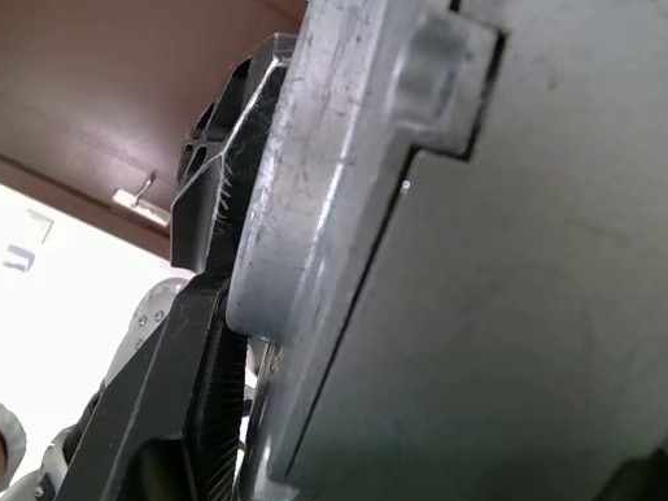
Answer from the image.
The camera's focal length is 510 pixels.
(1) What's the camera depth reading for pixel (318, 120)?
a: 87 mm
b: 60 mm
c: 28 mm
d: 41 mm
Solution: b
(2) Tell me the distance between the camera and pixel (391, 430).
a: 60 mm
b: 40 mm
c: 27 mm
Solution: a
(3) Estimate how far pixel (527, 205) lies from pixel (215, 440) in the physical scene.
a: 88 mm
b: 47 mm
Solution: b
(4) Depth estimate for pixel (291, 438), please.
a: 124 mm
b: 62 mm
Solution: b
(5) What's the distance to pixel (206, 451) from the camera position?
a: 61 mm
b: 116 mm
Solution: a
(6) 80 mm — is pixel (584, 213) closer than that to the camera?
a: Yes
b: No
Solution: a
(7) Estimate the distance from the camera to pixel (215, 440).
a: 42 mm
b: 66 mm
Solution: b
